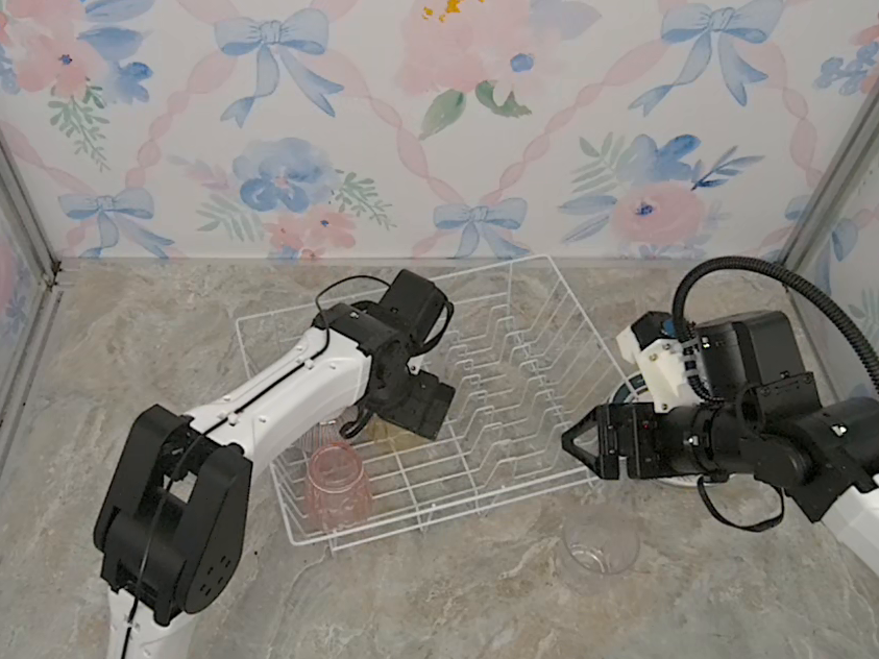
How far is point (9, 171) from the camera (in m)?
1.106
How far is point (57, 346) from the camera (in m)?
1.132
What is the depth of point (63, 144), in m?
1.096
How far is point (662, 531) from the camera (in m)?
0.950
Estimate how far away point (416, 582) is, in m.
0.908
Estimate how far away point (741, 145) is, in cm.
110.2
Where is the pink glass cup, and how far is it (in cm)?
(338, 494), 87.1 cm
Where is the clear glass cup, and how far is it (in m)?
(597, 554), 0.925 m
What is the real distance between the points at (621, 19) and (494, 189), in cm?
29.2
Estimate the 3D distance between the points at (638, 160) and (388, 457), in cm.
56.4
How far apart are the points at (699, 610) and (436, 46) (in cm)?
74.7
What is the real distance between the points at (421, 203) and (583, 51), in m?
0.314
